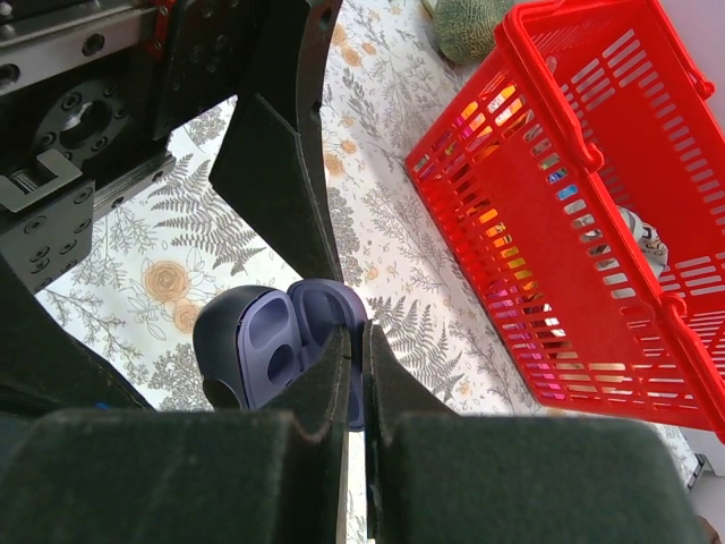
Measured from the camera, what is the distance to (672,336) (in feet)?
1.268

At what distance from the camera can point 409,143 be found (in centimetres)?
61.4

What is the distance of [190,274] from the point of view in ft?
1.414

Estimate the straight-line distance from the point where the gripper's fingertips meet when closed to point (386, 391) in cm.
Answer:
6.1

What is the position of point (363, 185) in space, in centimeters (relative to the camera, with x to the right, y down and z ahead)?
(0.0, -11.5, 55.8)

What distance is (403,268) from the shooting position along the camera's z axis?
0.554 meters

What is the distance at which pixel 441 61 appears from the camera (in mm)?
694

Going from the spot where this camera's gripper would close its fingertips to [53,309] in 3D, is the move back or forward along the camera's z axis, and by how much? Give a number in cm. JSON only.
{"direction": "forward", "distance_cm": 22.1}

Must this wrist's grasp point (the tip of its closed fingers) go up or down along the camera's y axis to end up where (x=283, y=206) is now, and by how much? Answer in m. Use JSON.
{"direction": "up", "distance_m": 0.048}

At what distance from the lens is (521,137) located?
1.405ft

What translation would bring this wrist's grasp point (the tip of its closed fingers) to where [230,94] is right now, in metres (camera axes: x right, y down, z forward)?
(-0.046, -0.084, 0.009)

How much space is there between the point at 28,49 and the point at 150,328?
35.3cm

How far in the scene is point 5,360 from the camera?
9.1 cm

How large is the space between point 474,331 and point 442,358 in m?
0.066

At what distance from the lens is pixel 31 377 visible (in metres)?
0.096

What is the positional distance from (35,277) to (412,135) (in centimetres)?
55.0

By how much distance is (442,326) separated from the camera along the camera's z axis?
55.7 centimetres

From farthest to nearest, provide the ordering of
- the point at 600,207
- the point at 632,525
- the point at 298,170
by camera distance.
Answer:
the point at 600,207, the point at 298,170, the point at 632,525

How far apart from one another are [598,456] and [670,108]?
0.693 metres

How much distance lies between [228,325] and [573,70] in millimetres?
668

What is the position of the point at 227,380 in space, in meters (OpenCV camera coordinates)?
(-0.042, 0.032, 0.137)

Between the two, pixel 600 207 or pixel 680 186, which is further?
pixel 680 186

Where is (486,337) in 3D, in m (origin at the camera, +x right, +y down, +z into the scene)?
(0.163, 0.079, 0.588)

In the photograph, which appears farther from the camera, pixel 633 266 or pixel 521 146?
pixel 521 146

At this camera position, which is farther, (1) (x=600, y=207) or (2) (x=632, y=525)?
(1) (x=600, y=207)

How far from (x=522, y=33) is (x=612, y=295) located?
0.829 feet

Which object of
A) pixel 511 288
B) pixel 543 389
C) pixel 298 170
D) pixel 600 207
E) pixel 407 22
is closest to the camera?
pixel 298 170
